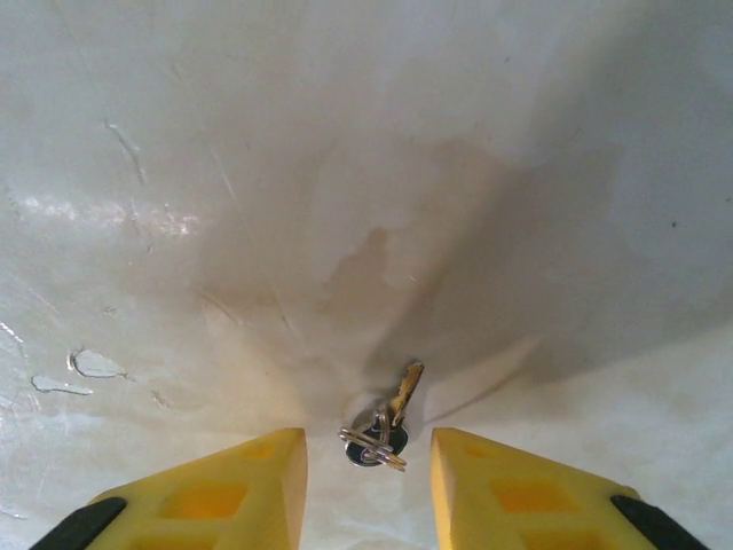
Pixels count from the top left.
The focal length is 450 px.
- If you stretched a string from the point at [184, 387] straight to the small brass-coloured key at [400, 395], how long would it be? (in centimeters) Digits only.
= 4
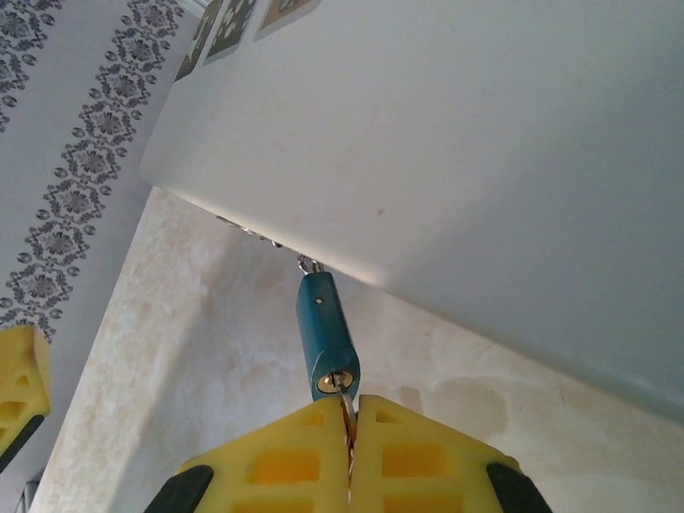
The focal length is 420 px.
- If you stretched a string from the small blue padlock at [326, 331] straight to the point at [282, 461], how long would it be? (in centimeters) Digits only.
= 3
